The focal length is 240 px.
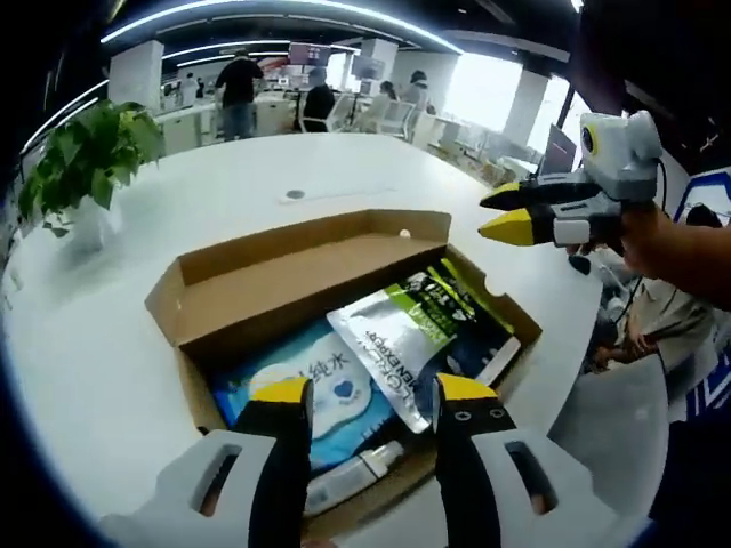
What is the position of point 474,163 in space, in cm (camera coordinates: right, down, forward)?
(191.6, -206.8, 400.4)

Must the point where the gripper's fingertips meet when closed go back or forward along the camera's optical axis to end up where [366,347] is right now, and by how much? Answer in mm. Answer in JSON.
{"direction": "forward", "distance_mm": 56}

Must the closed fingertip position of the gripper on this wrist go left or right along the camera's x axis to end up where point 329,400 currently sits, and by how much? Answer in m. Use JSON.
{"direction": "left", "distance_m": 0.033}

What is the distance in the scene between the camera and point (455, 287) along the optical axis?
0.836ft

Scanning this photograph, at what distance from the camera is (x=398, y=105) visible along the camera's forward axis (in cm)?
250.6

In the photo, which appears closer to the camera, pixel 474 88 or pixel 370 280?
pixel 370 280

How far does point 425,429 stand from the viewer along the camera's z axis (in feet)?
0.467

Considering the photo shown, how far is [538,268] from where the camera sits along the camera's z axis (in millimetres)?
463

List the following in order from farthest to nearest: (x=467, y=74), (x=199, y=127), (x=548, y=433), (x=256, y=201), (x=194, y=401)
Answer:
(x=467, y=74) > (x=199, y=127) > (x=256, y=201) > (x=548, y=433) > (x=194, y=401)

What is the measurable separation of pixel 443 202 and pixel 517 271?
0.862ft

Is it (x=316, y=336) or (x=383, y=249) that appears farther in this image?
(x=383, y=249)

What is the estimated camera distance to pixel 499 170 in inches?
84.77

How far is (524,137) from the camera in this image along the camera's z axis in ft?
11.387

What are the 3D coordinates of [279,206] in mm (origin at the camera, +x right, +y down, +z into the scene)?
(-186, -129, 434)

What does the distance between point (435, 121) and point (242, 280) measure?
187.91 inches

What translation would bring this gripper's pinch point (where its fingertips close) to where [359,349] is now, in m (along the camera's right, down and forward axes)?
(-0.009, 0.009, 0.053)

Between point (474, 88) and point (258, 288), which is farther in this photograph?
point (474, 88)

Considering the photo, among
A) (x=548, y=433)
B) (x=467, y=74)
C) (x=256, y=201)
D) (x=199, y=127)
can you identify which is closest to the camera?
(x=548, y=433)

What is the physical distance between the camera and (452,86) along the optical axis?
4035 millimetres

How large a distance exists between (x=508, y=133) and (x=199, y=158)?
5095 mm

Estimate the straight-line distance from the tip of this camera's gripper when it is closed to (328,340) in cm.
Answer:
8.6

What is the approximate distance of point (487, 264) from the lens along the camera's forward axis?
1.401ft

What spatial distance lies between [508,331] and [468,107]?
558.8 cm

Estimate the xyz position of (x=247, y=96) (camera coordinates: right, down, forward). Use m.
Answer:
(-1.353, -1.868, 1.789)

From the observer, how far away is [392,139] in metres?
1.057

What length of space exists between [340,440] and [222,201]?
48.3 cm

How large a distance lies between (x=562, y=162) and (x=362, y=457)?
1151 millimetres
